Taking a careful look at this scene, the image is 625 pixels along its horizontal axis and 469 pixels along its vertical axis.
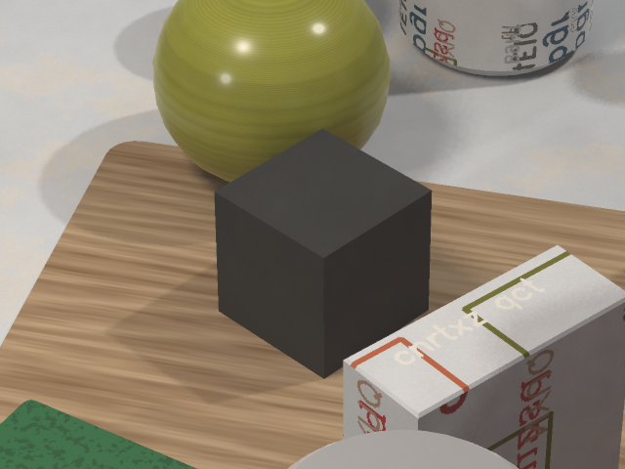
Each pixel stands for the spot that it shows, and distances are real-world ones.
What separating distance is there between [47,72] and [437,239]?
169 millimetres

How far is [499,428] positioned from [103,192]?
23.9cm

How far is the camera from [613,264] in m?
0.814

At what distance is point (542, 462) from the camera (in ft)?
2.196

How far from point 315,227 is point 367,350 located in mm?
116

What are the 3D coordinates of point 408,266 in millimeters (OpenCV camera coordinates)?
(30, 10, 776)

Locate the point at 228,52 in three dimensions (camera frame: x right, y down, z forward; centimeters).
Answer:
(-2.7, -5.8, 80.1)

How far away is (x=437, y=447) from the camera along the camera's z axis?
56.5cm

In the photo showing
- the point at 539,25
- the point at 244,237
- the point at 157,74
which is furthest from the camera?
the point at 539,25

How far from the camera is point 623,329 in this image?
2.178ft

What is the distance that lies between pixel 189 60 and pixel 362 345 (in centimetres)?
11.0

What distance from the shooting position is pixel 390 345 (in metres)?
0.643

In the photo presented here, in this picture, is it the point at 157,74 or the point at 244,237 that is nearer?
the point at 244,237

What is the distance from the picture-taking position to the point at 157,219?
834mm

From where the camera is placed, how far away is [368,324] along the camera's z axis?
0.774 meters

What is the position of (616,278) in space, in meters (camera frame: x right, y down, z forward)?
(0.097, 0.014, 0.808)

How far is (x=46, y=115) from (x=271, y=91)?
0.383 feet

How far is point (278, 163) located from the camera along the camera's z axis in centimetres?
77.9

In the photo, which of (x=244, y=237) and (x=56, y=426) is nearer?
(x=56, y=426)

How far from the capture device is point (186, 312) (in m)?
0.796

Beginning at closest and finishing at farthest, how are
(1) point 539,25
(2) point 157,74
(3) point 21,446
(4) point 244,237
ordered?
(3) point 21,446 → (4) point 244,237 → (2) point 157,74 → (1) point 539,25

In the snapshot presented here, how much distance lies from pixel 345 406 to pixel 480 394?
1.45 inches

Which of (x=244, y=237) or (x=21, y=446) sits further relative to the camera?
(x=244, y=237)
